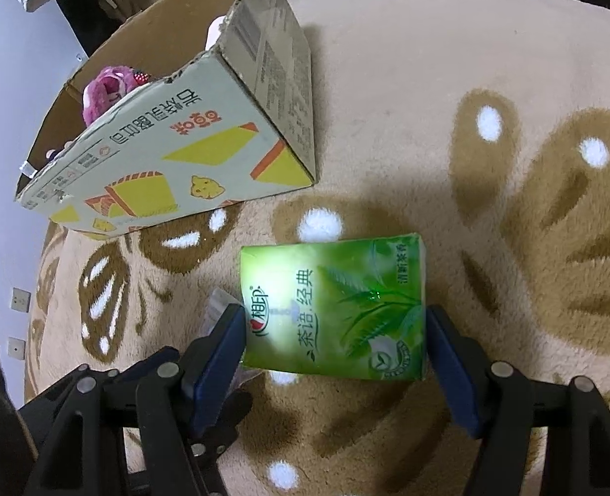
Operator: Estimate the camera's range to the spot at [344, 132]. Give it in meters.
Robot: About 0.192 m.
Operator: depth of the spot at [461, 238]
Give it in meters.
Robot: 0.145 m.
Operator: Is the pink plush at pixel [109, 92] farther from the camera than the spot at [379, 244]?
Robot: Yes
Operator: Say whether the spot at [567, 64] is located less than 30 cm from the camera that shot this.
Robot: Yes
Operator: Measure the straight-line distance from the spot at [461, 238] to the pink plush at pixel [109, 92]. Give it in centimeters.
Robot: I get 26.5 cm.
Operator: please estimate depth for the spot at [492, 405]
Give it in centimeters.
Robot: About 6.1 cm.
